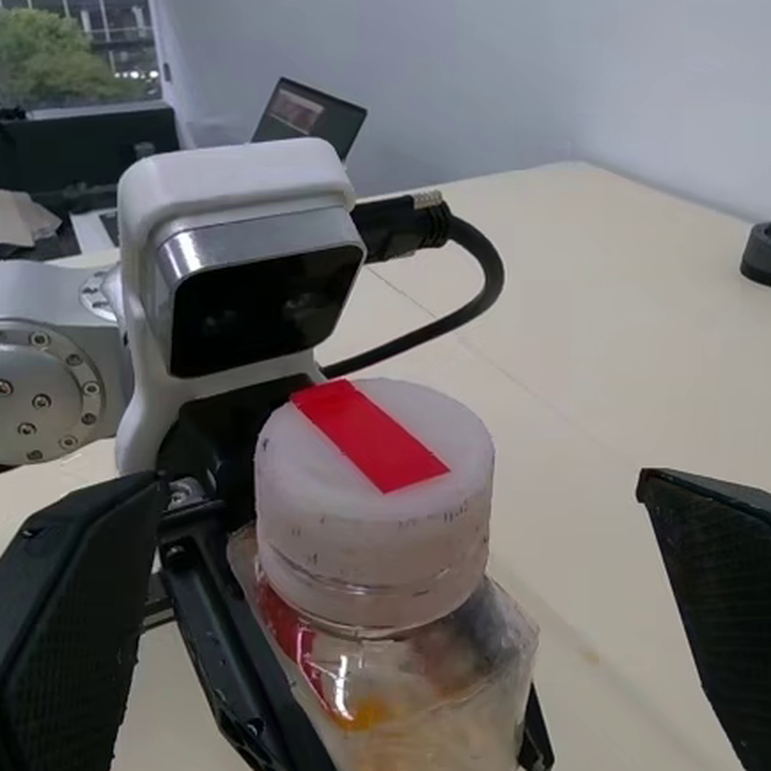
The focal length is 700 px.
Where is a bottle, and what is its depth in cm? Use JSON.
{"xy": [404, 651], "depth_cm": 11.7}
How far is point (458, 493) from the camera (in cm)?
10.6
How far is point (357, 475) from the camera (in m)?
0.108
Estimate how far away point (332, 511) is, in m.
0.104
